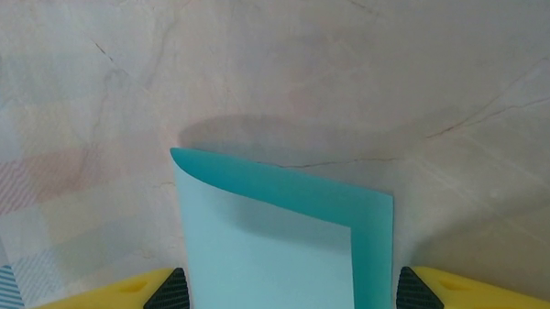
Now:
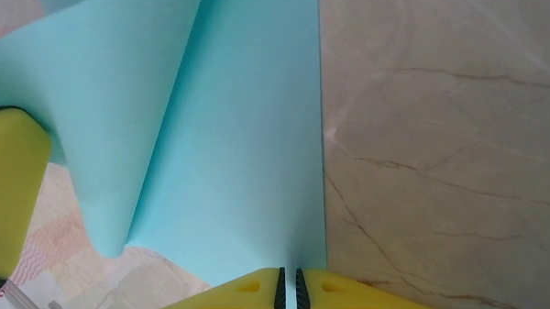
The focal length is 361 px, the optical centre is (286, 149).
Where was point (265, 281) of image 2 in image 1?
on the gripper
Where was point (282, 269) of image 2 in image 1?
on the gripper
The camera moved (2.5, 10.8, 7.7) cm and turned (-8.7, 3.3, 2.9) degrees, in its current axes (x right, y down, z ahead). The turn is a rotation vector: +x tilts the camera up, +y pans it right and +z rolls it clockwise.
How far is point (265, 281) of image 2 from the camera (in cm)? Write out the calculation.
In image 1: it moves with the camera, so can't triangulate
Depth ≈ 8.0 cm
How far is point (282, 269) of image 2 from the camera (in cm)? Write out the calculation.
In image 1: it moves with the camera, so can't triangulate
Depth ≈ 8.9 cm
